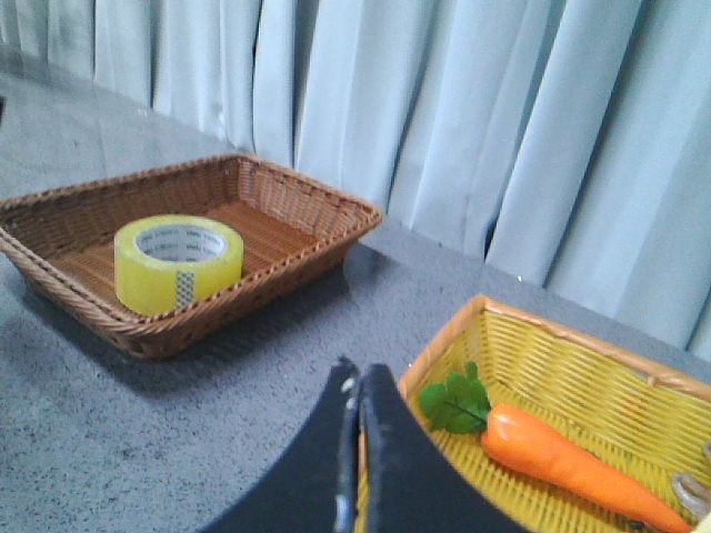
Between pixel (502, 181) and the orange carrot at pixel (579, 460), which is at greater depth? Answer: That's pixel (502, 181).
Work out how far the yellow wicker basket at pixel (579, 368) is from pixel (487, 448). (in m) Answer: About 0.118 m, straight-line.
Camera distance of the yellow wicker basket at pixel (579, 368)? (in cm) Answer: About 45.4 cm from the camera.
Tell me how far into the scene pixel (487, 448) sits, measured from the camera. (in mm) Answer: Somewhere near 394 mm.
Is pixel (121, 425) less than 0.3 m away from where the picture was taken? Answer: No
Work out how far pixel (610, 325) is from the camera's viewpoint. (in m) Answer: Estimated at 0.622 m.
